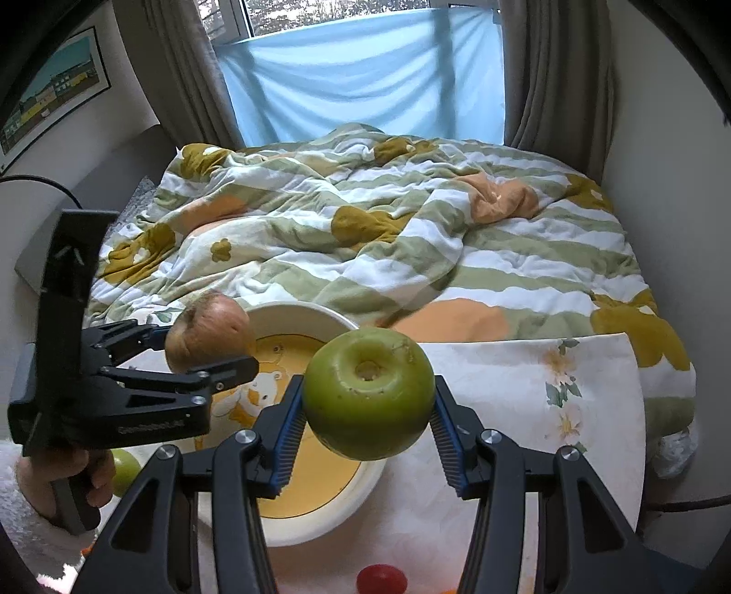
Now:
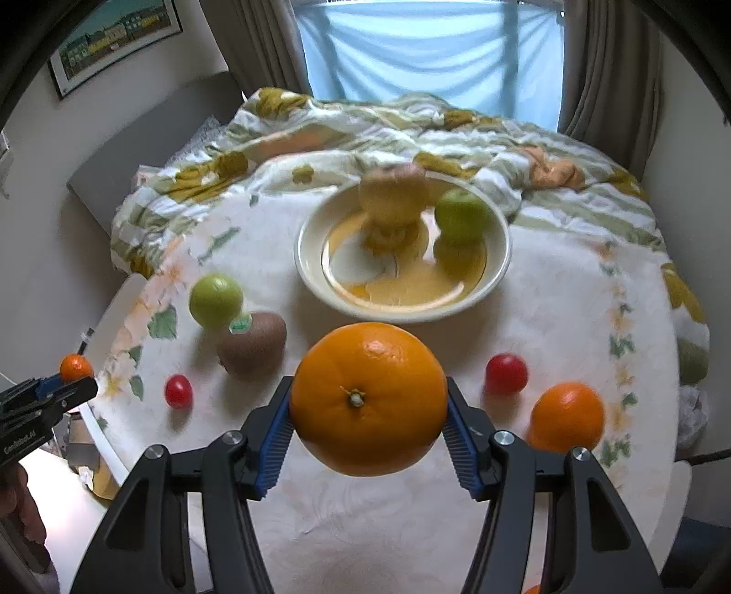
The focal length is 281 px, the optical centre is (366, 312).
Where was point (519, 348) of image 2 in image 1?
[407, 547]
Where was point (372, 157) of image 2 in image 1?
[291, 220]
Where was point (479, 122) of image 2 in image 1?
[414, 150]
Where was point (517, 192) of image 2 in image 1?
[457, 239]
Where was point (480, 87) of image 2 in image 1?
[415, 107]
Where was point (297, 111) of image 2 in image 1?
[218, 170]
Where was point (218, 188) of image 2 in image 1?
[149, 266]
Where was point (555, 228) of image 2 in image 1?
[505, 277]
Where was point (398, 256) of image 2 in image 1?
hidden
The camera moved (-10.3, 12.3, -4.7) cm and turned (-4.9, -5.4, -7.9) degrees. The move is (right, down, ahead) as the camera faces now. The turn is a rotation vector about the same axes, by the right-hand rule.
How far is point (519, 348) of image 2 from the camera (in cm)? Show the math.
In image 1: (407, 547)
Lens distortion: too large to triangulate
Depth by eye ~ 20.2 cm
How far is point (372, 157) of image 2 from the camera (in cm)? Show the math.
In image 1: (291, 220)
Lens distortion: too large to triangulate
Depth by eye ~ 67.8 cm
